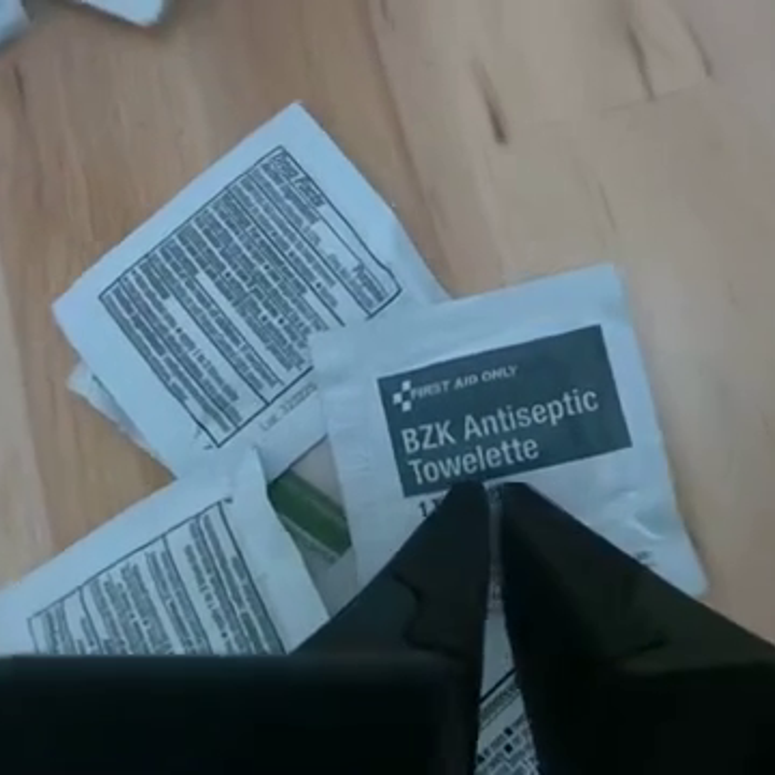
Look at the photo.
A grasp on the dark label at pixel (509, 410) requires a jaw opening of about 1.9 cm.
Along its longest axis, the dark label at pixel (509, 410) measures 3.6 cm.
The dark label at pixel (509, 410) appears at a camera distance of 11.1 cm.
